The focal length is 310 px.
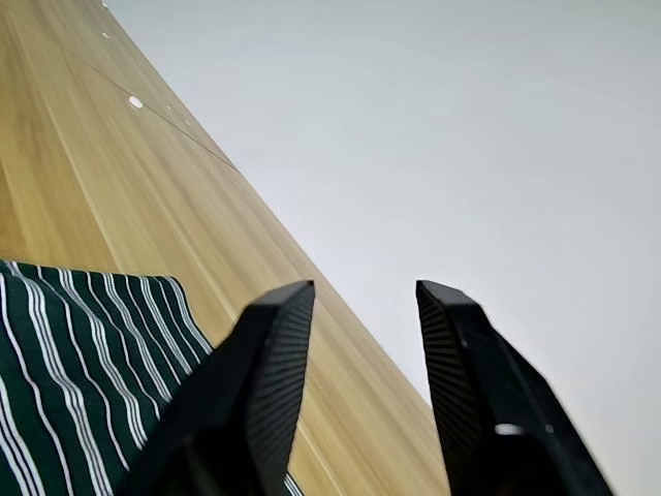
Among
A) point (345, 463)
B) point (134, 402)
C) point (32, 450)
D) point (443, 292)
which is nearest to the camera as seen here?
point (443, 292)

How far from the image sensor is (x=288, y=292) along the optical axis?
0.082 metres

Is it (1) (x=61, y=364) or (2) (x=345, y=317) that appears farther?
(2) (x=345, y=317)

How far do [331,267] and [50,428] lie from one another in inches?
22.70

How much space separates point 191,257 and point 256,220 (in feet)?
0.958

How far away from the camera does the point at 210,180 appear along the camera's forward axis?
63.8cm

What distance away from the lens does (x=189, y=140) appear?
709 millimetres

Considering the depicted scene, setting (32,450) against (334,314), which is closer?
(32,450)

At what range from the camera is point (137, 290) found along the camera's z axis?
0.918 feet

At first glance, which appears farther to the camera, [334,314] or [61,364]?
[334,314]

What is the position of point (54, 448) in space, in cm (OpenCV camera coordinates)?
(-14.2, 9.2, 15.5)

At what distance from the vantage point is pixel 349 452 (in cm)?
37.5

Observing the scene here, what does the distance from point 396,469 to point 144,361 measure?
34.8cm

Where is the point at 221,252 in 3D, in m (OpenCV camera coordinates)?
(-0.166, -0.019, 0.451)

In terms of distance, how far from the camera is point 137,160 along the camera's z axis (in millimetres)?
453

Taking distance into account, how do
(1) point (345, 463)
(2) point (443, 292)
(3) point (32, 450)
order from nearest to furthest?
(2) point (443, 292) < (3) point (32, 450) < (1) point (345, 463)

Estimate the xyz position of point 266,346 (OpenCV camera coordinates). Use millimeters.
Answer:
(-14, 16, 63)

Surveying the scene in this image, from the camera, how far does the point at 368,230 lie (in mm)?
693

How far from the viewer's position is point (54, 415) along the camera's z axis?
163 mm

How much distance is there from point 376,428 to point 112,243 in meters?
0.405

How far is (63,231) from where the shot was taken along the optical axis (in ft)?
0.890

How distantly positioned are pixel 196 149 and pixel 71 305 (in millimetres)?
584

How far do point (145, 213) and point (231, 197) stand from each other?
0.286 meters
